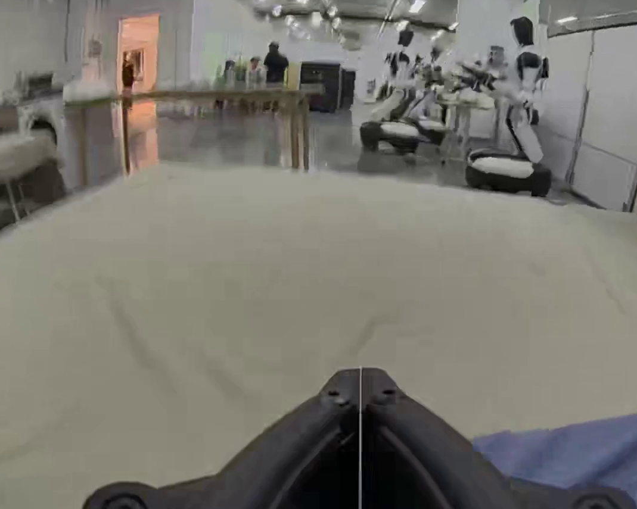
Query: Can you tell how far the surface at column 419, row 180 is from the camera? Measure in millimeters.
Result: 2906 millimeters
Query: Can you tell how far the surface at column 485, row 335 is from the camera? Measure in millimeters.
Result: 415 millimeters
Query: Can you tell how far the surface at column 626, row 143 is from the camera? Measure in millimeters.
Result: 1926 millimeters
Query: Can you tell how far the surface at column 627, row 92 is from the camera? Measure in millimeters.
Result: 1800 millimeters
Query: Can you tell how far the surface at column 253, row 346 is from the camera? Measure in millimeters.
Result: 393 millimeters
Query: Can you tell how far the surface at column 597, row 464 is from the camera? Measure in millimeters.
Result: 205 millimeters
